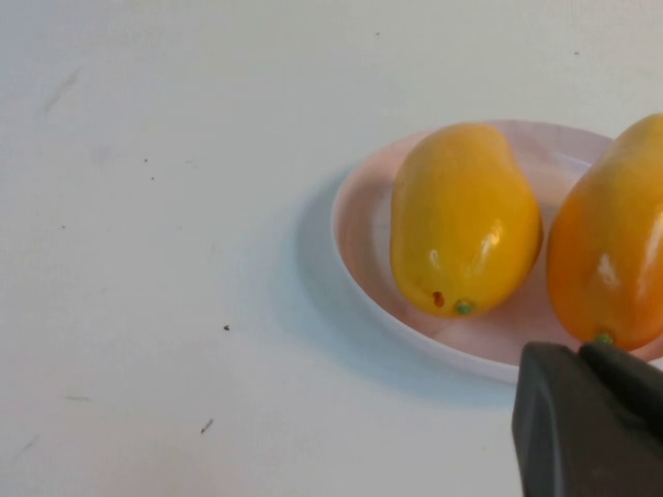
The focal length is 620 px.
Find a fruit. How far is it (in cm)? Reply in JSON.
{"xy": [466, 216], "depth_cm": 24.5}
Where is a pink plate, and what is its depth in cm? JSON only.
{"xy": [484, 344], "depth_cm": 27.1}
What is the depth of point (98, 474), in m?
0.237
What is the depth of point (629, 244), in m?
0.225
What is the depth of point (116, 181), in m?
0.380
